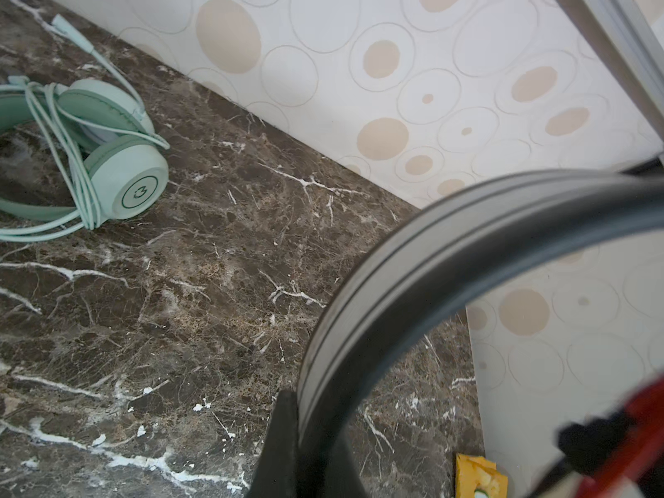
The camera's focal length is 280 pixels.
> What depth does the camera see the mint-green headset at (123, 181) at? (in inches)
11.2 in from the camera.
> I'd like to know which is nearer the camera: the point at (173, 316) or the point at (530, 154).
Should be the point at (173, 316).
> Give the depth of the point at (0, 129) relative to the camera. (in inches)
Depth: 11.3 in.
